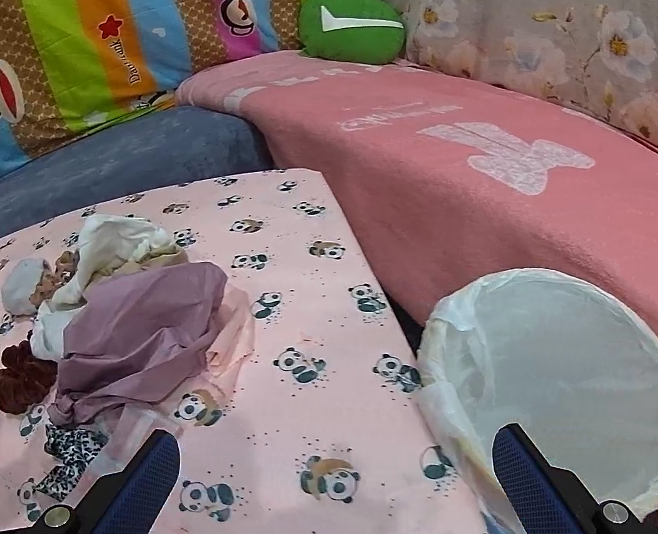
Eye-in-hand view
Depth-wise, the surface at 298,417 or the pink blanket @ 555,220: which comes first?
The surface at 298,417 is nearer.
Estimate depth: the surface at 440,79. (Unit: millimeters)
914 mm, roughly.
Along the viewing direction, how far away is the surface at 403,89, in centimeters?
Around 80.0 cm.
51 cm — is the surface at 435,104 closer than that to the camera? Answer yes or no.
No.
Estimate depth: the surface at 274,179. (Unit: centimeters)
It's roughly 52.0 cm from the lens.
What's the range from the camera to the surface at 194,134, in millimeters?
It's roughly 769 mm from the lens.
